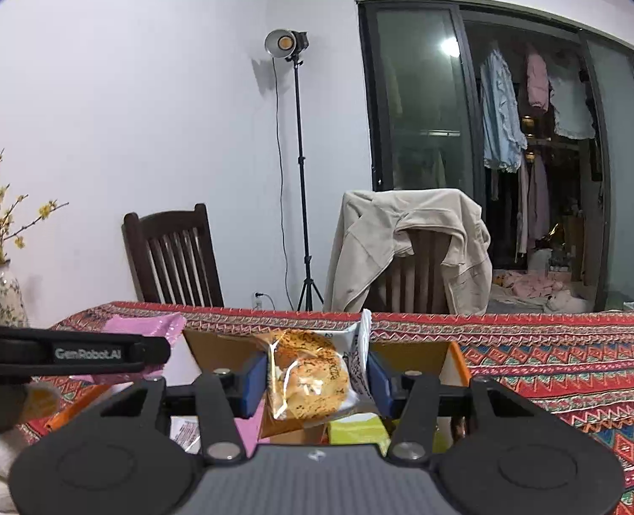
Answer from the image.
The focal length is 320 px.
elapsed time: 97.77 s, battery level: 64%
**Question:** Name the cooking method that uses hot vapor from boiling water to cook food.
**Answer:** Steaming

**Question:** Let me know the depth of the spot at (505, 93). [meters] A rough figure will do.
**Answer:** ~1.9 m

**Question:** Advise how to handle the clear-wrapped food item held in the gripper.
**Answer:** Hold it gently so that the food inside isn't crushed and the wrapper doesn't tear.

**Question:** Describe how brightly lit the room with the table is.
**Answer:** Fairly bright and evenly lit

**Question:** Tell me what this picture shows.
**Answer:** A black robotic gripper holds a wrapped snack in front of an open box on a red patterned tablecloth, with chairs, a lamp on a tripod and hanging clothes in the background.

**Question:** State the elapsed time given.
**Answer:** The elapsed time is 97.77 s.

